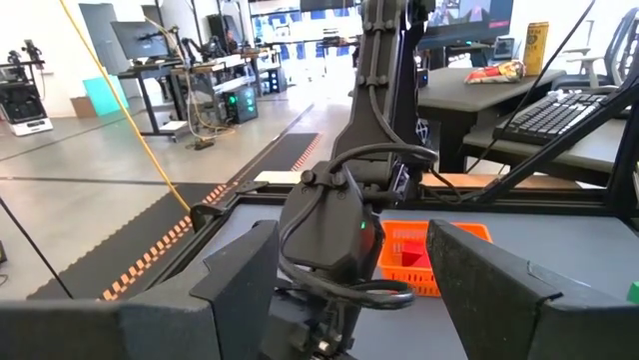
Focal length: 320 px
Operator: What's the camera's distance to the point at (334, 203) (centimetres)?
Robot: 23.5 cm.
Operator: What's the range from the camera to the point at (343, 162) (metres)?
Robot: 0.243 m or so.
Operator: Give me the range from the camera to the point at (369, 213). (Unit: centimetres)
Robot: The point at (369, 213) sits about 23.4 cm away.
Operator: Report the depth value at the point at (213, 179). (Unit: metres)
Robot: Approximately 2.904 m.
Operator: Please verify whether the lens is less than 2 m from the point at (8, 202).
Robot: No
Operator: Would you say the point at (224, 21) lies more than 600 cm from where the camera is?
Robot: No
